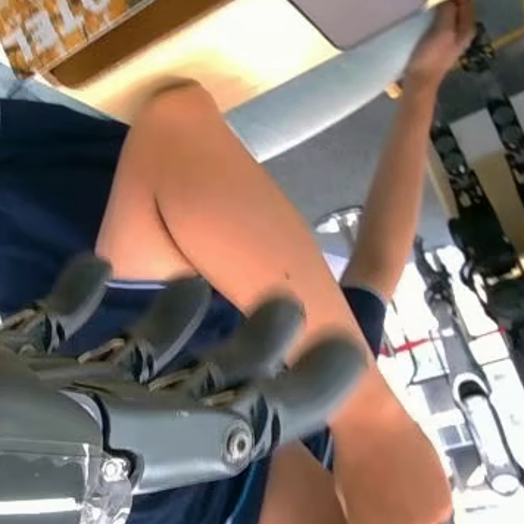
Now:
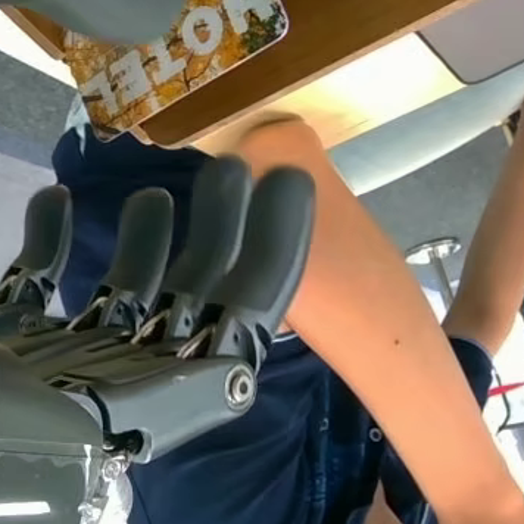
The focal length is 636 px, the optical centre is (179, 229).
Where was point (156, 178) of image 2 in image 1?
[72, 150]
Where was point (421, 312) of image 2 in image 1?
[309, 248]
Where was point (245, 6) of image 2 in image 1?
out of view
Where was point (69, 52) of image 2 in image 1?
out of view
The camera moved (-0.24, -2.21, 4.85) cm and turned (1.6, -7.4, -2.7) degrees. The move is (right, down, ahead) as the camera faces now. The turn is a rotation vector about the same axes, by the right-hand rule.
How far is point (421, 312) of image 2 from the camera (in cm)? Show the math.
Match in image 1: (309, 248)
Lens distortion: small
Corrected for the turn = (309, 248) rotated by (-1.6, 7.4, 2.7) degrees = (396, 275)
Shift in y = 275 - 312 = -37 px
Pixels from centre = 275 - 229 = 46 px
Depth = (focal length * move down - pixels from centre * move ahead) / shift = (636 * (-2.21) - 46 * 4.85) / (-37) = (-1405.56 - 223.1) / (-37) = -1628.66 / (-37) = 44.0 cm
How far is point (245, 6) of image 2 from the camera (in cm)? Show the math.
Match in image 1: out of view, so can't triangulate
Depth ~ 13.4 cm
